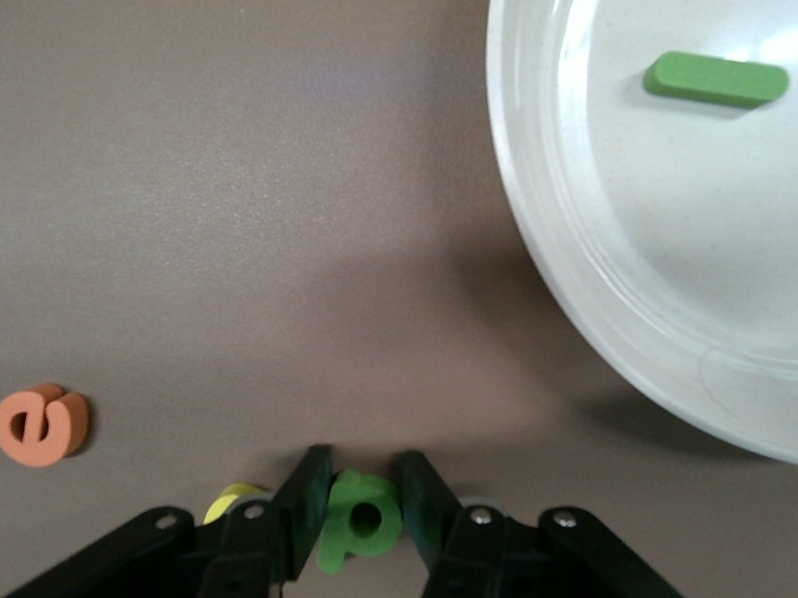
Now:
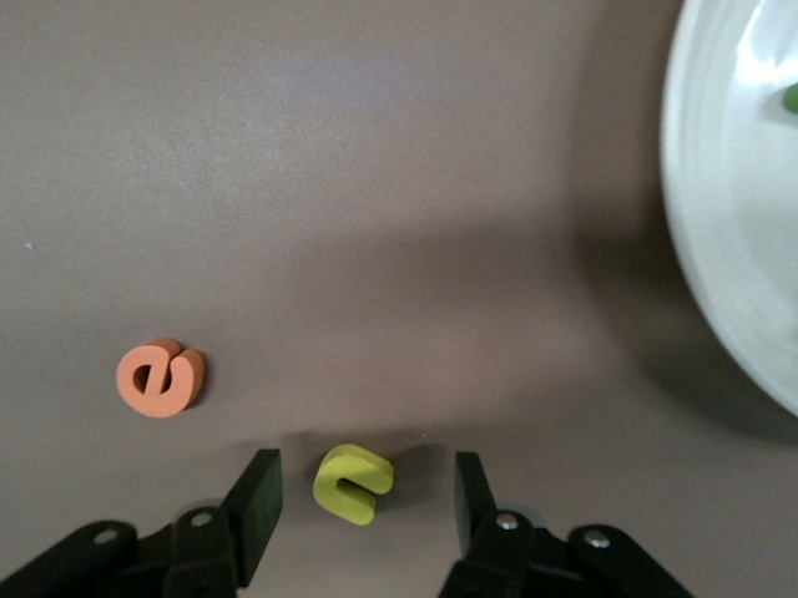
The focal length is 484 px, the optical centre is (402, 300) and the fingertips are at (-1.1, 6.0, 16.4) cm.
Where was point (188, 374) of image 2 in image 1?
[66, 419]
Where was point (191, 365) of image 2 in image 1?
[68, 410]
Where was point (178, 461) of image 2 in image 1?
[70, 511]
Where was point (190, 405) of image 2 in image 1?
[74, 451]
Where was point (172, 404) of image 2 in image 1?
[51, 451]
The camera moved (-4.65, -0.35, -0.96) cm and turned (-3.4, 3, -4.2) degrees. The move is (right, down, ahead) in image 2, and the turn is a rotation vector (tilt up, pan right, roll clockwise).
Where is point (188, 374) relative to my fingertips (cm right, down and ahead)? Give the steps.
Match in image 1: (66, 419)
Lens distortion: small
With the camera's turn undone = (66, 419) rotated by (3.4, -3, 4.2) degrees = (24, 367)
Parallax in x = 24 − 188 = -164 px
Pixels from centre = 24 − 402 = -378 px
Depth = (focal length × move right − pixels from centre × move ahead) ÷ parallax = (484 × (-4.65) − (-378) × (-0.96)) ÷ (-164) = (-2250.6 − 362.88) ÷ (-164) = -2613.48 ÷ (-164) = 15.9 cm
Right of the camera = (x − centre x) × depth ÷ focal length = (188 − 402) × 15.9 ÷ 484 = -7.0 cm
Down from the camera = (y − centre y) × depth ÷ focal length = (374 − 300) × 15.9 ÷ 484 = 2.4 cm
From the fingertips = (right, down, depth) − fingertips = (-7.0, 2.4, 15.9) − (-1.1, 6.0, 16.4) = (-5.9, -3.6, -0.5) cm
Is that point where the fingertips would close? no
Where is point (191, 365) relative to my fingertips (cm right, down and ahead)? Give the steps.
Match in image 1: (68, 410)
Lens distortion: small
With the camera's turn undone = (68, 410) rotated by (3.4, -3, 4.2) degrees = (27, 358)
Parallax in x = 27 − 191 = -164 px
Pixels from centre = 27 − 402 = -375 px
Depth = (focal length × move right − pixels from centre × move ahead) ÷ parallax = (484 × (-4.65) − (-375) × (-0.96)) ÷ (-164) = (-2250.6 − 360) ÷ (-164) = -2610.6 ÷ (-164) = 15.9 cm
Right of the camera = (x − centre x) × depth ÷ focal length = (191 − 402) × 15.9 ÷ 484 = -6.9 cm
Down from the camera = (y − centre y) × depth ÷ focal length = (365 − 300) × 15.9 ÷ 484 = 2.1 cm
From the fingertips = (right, down, depth) − fingertips = (-6.9, 2.1, 15.9) − (-1.1, 6.0, 16.4) = (-5.8, -3.9, -0.5) cm
Is that point where the fingertips would close? no
